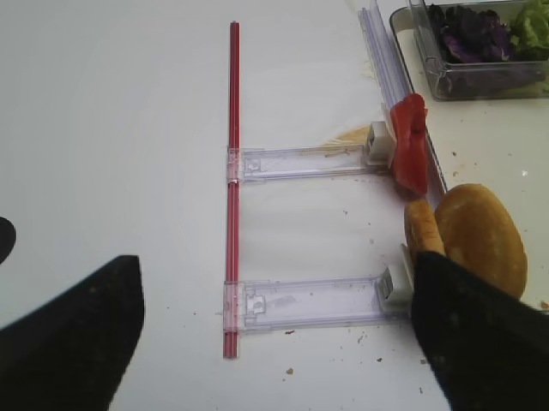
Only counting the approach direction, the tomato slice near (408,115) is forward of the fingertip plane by 24.7 cm.
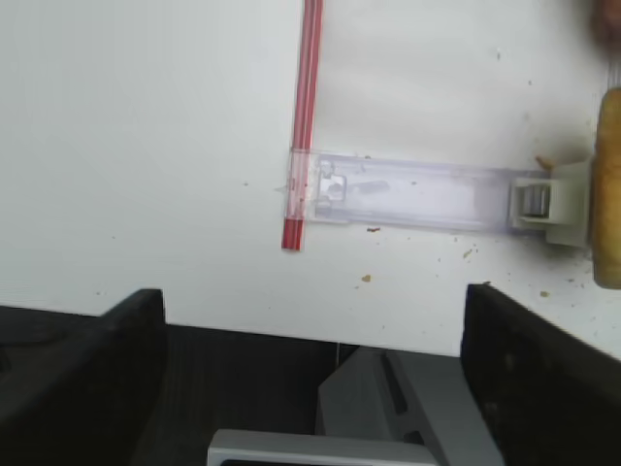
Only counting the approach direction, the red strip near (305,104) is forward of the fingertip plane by 16.3 cm.
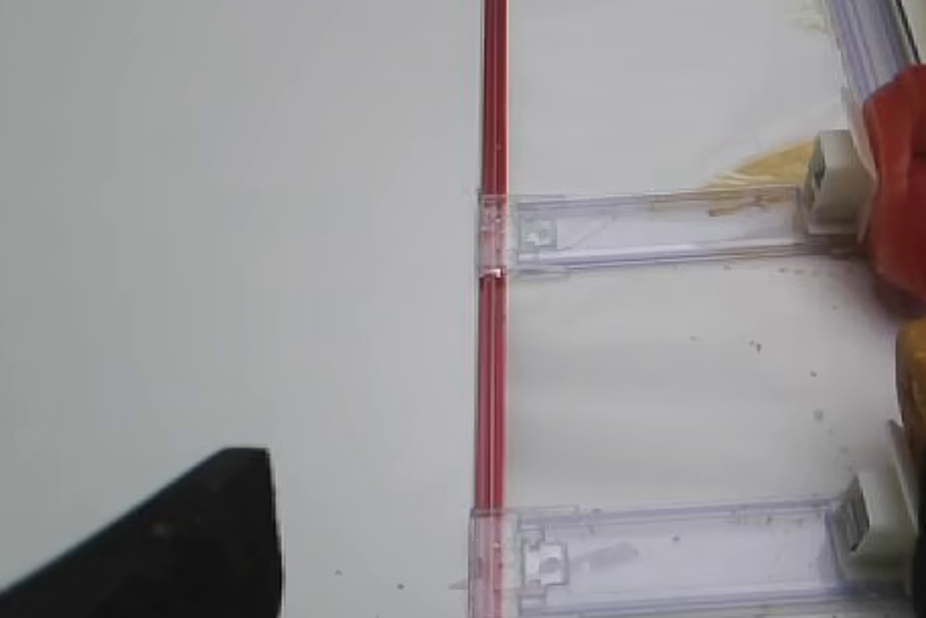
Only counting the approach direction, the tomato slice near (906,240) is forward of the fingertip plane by 22.5 cm.
